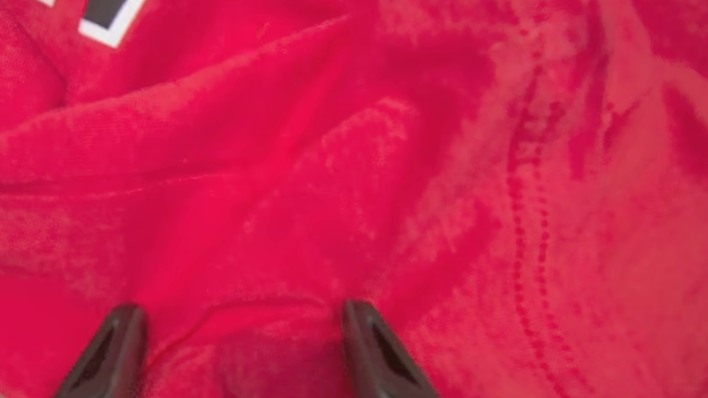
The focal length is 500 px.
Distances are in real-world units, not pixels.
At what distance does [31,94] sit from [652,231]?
150 mm

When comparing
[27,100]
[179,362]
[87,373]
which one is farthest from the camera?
[27,100]

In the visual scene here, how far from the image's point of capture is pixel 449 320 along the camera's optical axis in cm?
10.8

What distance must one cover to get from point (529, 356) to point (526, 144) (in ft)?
0.15

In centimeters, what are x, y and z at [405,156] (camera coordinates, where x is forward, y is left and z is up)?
(11.9, -1.1, 0.9)

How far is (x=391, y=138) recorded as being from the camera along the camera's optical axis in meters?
0.12

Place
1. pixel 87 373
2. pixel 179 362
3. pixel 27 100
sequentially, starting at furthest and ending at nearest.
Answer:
pixel 27 100 > pixel 179 362 > pixel 87 373

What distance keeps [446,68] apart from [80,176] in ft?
0.29

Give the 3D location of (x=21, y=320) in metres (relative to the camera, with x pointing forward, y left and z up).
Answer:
(0.098, 0.072, -0.026)

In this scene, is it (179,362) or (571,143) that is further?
(571,143)

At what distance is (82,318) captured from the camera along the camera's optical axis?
0.10 metres

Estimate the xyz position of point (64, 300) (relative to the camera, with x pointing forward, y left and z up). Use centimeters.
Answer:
(10.2, 6.4, -2.2)

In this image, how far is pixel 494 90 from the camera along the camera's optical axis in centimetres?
12.2

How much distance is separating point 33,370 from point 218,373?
3.9cm

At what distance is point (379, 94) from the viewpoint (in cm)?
12.6

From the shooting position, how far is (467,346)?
10.6 cm

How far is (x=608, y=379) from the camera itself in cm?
10.5

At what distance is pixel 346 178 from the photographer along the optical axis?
0.12 meters

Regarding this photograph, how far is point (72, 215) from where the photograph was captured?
0.11 m

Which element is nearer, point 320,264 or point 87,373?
point 87,373

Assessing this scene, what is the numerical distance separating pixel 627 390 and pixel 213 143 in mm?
100

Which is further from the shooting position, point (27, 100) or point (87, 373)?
point (27, 100)

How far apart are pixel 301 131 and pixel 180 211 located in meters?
0.04
